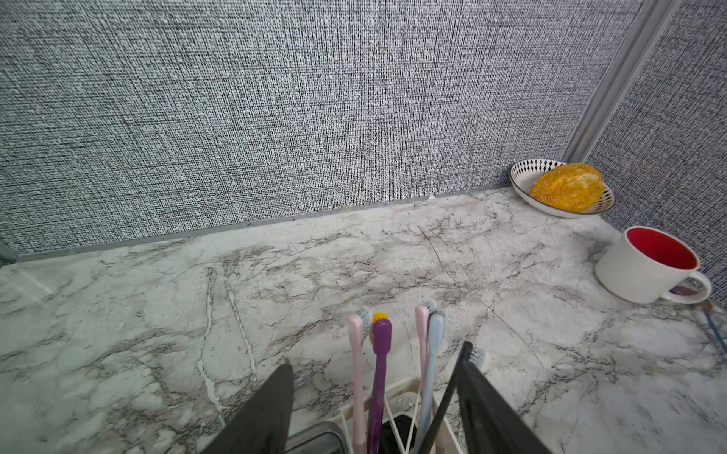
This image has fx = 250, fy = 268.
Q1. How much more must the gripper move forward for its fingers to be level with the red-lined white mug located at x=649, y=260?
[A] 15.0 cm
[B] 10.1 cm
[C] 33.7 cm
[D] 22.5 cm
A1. D

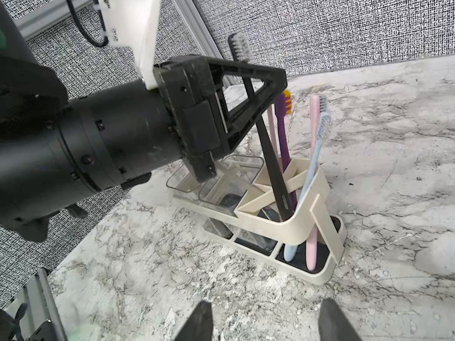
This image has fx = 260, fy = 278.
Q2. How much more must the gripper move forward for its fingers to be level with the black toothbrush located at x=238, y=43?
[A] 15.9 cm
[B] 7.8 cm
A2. A

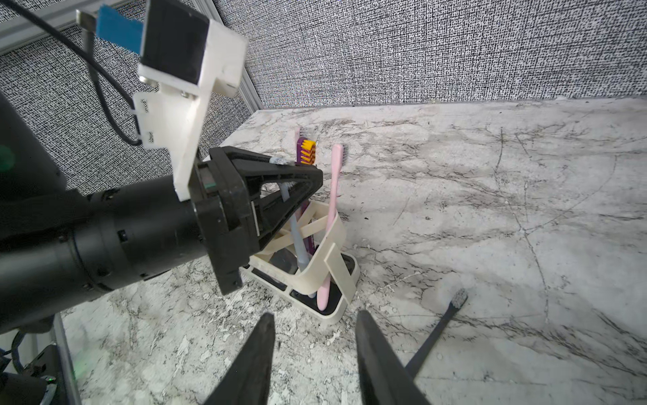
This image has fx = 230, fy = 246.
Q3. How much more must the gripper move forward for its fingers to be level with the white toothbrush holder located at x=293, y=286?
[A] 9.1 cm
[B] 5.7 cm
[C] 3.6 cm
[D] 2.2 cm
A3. A

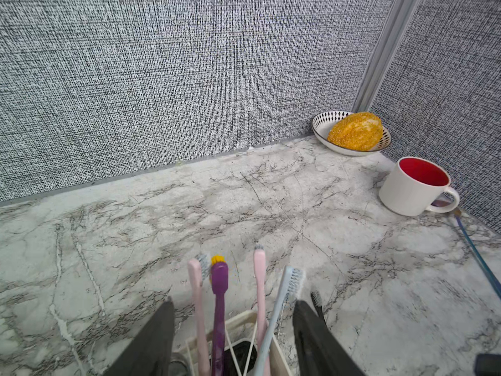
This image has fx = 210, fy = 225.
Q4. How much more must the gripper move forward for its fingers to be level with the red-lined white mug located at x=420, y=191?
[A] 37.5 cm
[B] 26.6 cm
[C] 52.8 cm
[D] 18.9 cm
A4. B

